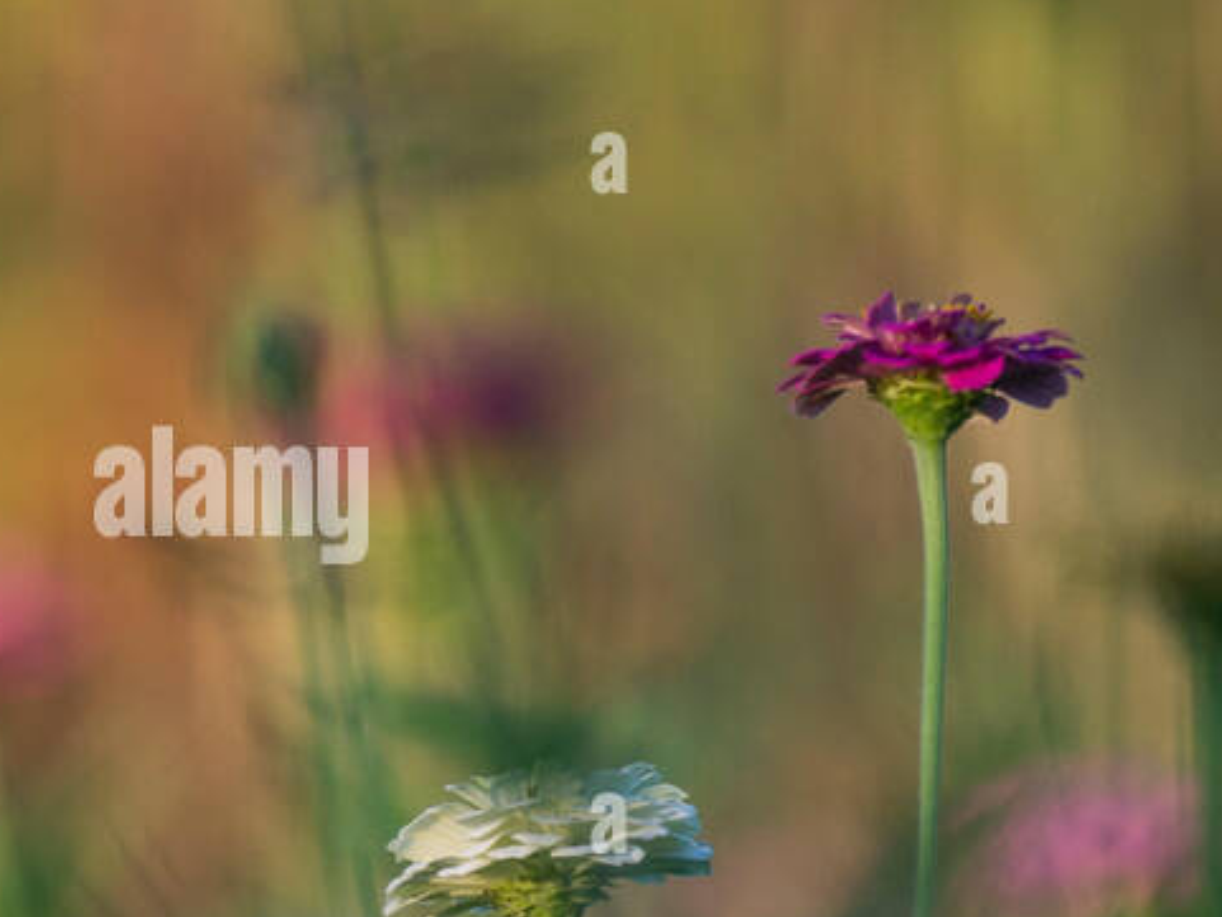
Measured from the camera, the white zinnia flower located at <542, 844> is 1.094 metres away.
